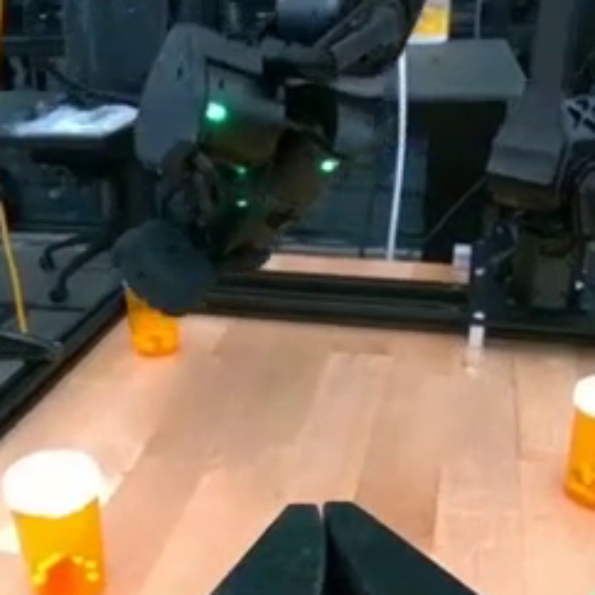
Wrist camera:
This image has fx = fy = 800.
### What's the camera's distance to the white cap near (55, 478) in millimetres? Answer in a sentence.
That's 379 mm.

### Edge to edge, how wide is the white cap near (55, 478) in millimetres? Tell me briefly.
About 46 mm across.

